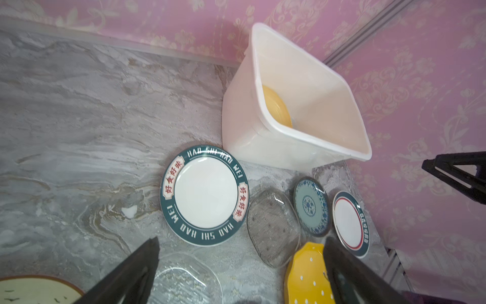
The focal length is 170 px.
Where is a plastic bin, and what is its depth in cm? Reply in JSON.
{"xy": [312, 138], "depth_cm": 28.8}
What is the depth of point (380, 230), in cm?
67.0
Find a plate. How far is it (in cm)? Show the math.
Location: (205, 196)
Endpoints: (160, 195), (248, 195)
Size in the image = 248 - 160 = 88 px
True size ≈ 17.8 cm
Distance = focal length * true size / size in the image = 170 * 17.8 / 88 = 34.4 cm
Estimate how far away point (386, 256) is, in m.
0.598
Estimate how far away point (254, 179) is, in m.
0.423
